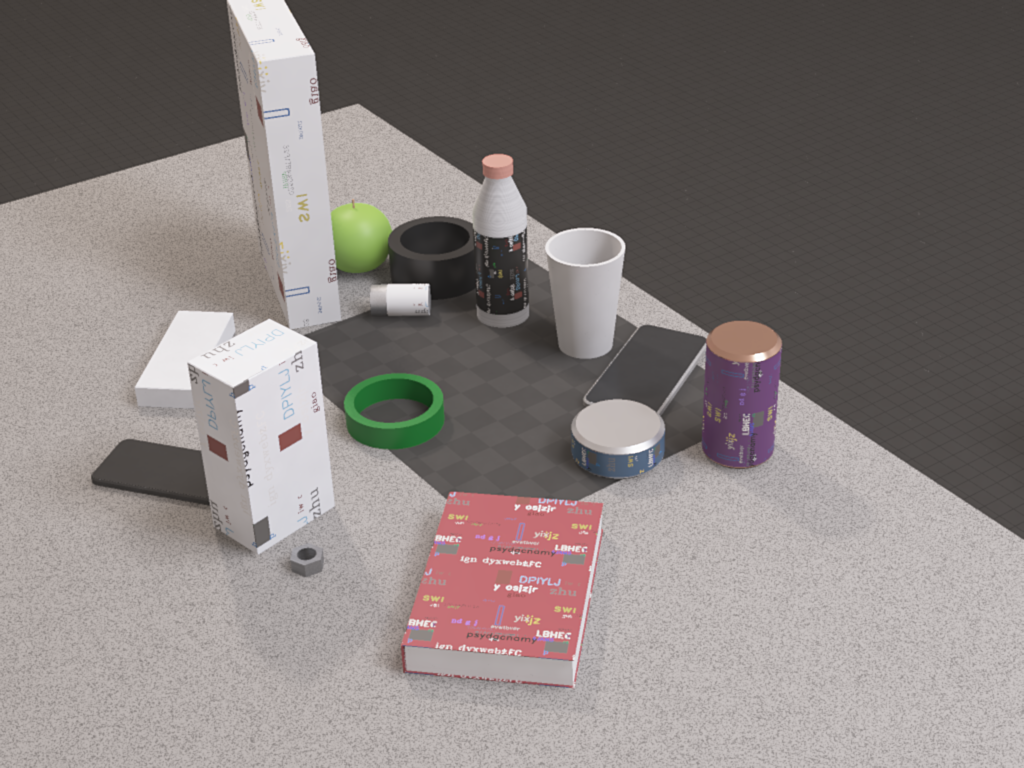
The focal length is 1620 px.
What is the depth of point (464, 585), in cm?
130.0
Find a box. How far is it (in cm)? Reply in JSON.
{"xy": [262, 434], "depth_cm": 133.6}
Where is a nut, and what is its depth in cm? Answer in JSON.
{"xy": [307, 560], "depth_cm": 135.7}
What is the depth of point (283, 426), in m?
1.35
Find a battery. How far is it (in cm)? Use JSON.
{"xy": [400, 300], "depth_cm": 169.2}
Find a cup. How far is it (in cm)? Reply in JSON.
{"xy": [585, 289], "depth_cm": 157.8}
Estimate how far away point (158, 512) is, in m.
1.44
